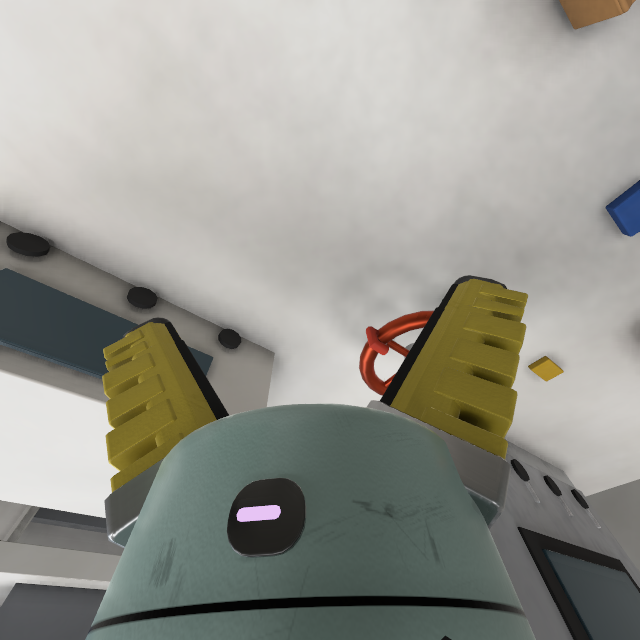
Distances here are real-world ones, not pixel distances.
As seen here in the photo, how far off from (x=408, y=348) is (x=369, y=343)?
0.065 meters

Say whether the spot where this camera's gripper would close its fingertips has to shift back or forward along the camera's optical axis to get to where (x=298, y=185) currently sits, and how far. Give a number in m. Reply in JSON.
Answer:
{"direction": "forward", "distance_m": 0.149}

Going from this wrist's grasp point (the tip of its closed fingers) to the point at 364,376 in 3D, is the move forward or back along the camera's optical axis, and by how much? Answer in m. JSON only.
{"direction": "forward", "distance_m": 0.169}

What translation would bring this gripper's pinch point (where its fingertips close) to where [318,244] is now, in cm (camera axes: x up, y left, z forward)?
(8.8, -0.2, 18.6)

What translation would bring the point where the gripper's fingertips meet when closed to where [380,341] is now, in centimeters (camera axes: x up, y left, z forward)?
(-1.8, -6.1, 14.0)

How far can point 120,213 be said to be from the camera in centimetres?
27.8

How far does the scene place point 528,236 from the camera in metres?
0.305

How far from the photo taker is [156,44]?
20.6cm

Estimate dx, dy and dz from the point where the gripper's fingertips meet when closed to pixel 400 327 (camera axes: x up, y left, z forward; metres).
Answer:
(-0.004, -0.077, 0.130)

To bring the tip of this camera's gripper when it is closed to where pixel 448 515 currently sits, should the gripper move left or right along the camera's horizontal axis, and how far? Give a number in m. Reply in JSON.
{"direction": "right", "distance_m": 0.022}

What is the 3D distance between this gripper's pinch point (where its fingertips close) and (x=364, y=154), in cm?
21.2

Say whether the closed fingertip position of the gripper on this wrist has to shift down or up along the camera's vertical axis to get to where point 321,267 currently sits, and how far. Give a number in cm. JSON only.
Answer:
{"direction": "up", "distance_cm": 6.5}

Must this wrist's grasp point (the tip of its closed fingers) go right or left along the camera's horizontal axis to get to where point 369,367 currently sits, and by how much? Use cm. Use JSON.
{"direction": "right", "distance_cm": 5.4}

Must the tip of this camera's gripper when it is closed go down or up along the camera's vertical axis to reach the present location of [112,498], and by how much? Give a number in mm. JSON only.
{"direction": "down", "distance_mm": 32}

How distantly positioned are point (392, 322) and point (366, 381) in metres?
0.077

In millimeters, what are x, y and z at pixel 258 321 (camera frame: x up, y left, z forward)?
(-2, 83, 367)

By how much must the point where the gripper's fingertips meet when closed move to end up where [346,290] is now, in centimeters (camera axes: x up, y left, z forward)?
(4.0, -3.7, 22.3)

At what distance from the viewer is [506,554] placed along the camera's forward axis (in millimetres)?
307

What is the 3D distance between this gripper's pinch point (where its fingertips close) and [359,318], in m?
0.257

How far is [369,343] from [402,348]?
0.150 feet
